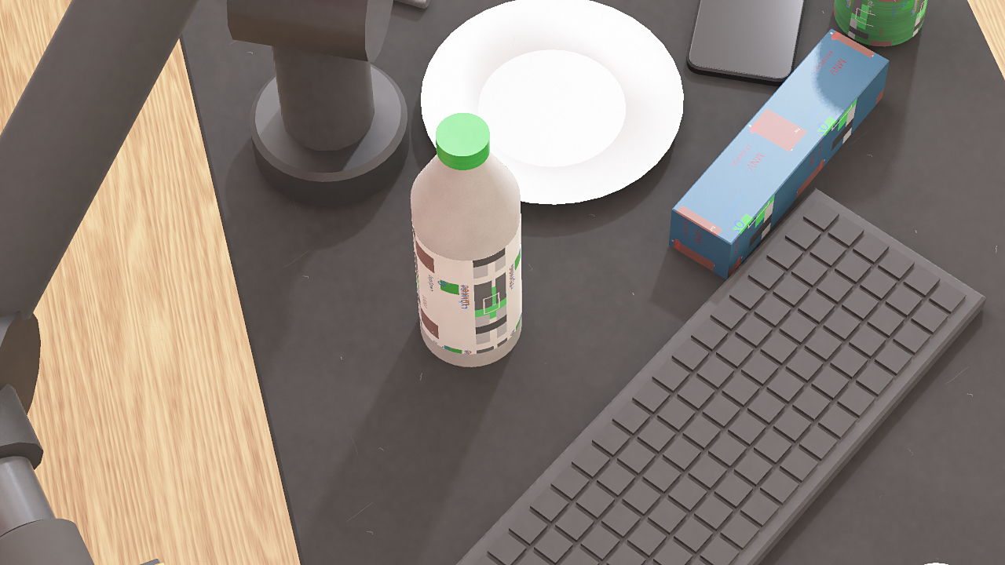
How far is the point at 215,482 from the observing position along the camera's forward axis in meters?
2.25

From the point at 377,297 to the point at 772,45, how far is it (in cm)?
32.0

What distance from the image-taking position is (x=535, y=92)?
1.58m

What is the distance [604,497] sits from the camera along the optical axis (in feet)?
4.59

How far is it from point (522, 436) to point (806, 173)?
0.836 ft

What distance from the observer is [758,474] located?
4.612ft

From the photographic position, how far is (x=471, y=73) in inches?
62.30

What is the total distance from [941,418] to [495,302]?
0.28 m

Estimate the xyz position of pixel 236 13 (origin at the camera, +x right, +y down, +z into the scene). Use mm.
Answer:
(-155, -157, 1407)

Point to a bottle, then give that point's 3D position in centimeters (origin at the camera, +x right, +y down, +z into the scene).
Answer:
(467,246), at (-2.0, -2.0, 136.0)

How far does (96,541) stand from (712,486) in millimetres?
961

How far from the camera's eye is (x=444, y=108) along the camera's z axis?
1562mm

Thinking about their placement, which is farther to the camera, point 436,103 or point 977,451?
point 436,103

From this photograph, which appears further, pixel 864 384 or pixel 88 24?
pixel 864 384

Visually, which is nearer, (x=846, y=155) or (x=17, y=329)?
(x=17, y=329)

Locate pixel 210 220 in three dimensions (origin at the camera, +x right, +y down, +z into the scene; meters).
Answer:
(-0.293, -0.062, 2.414)

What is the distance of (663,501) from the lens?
4.583 feet

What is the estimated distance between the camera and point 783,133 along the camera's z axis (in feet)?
4.96

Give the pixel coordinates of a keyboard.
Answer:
(745,404)
